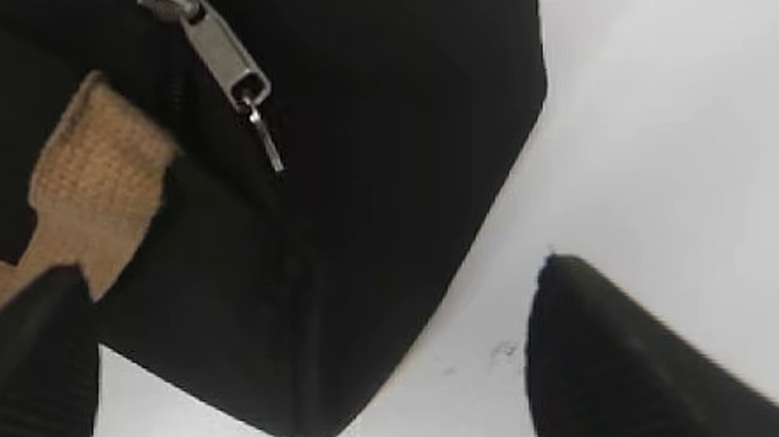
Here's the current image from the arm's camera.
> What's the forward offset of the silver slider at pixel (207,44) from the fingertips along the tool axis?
0.061 m
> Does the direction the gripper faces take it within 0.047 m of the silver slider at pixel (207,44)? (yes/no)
yes
